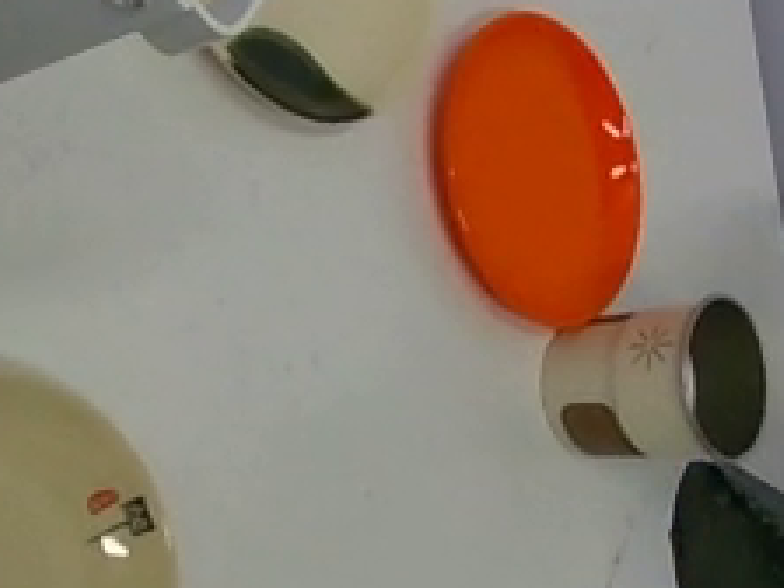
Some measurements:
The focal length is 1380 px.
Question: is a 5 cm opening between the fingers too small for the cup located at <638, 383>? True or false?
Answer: True.

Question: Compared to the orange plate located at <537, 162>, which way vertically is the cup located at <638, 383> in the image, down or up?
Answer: Down.

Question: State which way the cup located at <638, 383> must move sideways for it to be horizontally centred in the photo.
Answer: Left.

